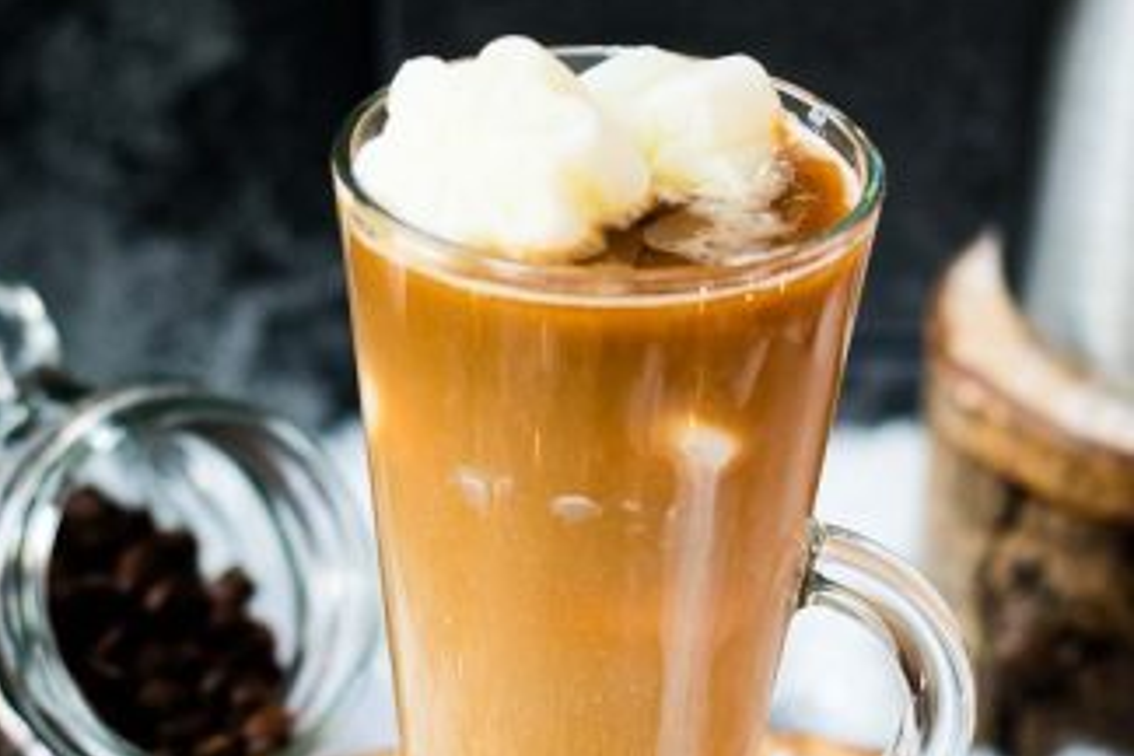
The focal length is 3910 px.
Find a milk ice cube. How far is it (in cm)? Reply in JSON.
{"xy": [505, 155], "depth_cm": 52.9}
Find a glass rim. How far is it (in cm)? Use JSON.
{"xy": [631, 281], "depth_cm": 52.7}
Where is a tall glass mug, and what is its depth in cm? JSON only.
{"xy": [617, 649], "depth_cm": 56.9}
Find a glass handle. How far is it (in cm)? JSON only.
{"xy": [911, 740], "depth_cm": 59.6}
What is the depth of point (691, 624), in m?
0.571
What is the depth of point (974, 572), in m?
0.824
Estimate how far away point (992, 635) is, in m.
0.830
